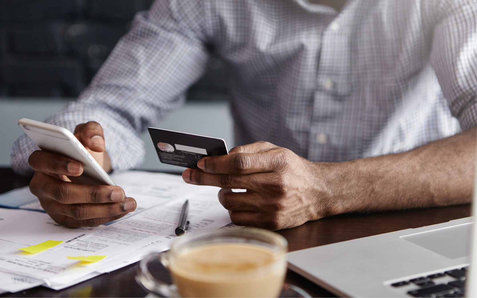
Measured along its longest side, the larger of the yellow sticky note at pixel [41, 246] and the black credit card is the black credit card.
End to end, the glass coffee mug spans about 11 cm.
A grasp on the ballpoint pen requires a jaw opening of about 1 cm.
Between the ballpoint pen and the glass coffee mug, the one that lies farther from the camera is the ballpoint pen.
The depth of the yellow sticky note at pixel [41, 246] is 58 cm.
